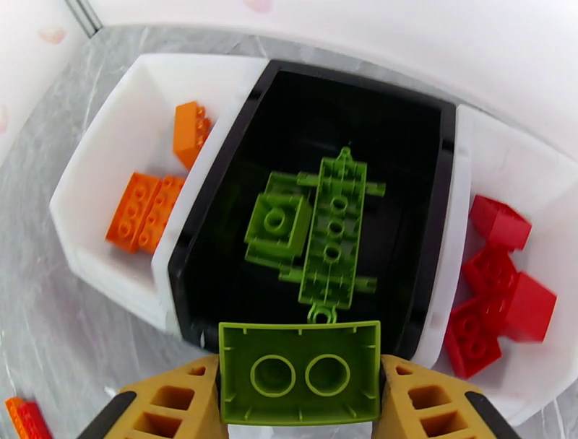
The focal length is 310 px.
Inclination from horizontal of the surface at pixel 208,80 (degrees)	86 deg
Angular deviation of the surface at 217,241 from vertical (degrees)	2 deg
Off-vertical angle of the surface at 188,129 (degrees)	87 deg
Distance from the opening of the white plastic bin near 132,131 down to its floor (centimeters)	7.6 centimeters
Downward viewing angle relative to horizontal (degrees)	70 deg
